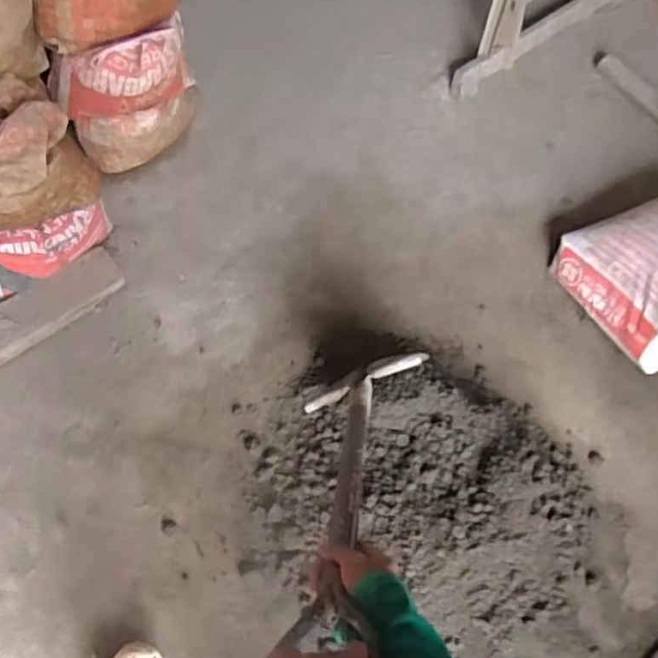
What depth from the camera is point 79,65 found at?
133.3 cm

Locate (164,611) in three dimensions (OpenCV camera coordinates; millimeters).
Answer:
(-341, 585, 1196)

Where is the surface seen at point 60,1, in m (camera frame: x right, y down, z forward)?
(-0.526, -0.616, 1.241)

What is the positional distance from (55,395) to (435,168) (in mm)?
1135

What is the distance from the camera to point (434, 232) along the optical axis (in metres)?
1.703

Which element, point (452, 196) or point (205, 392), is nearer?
point (205, 392)

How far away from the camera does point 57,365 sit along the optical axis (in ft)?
4.490

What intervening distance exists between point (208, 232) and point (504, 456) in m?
0.866

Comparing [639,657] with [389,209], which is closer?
[639,657]

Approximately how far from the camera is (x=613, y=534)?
1.423m

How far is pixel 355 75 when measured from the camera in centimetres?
191.3

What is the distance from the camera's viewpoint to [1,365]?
1.328 m

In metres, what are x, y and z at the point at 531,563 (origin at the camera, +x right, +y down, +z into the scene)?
(0.385, 0.475, 1.302)

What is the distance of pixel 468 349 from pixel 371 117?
0.713 m

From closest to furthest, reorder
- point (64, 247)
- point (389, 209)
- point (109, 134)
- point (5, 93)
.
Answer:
point (5, 93) → point (64, 247) → point (109, 134) → point (389, 209)

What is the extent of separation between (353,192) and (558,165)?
20.56 inches

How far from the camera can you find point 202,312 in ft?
4.989

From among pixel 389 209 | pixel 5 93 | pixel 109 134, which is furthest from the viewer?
pixel 389 209

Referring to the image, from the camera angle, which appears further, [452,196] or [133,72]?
[452,196]

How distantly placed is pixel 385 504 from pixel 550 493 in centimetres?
35.8

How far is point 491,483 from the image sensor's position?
130.8 cm

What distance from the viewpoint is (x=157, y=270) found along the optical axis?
154.4cm

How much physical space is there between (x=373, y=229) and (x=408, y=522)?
756 millimetres
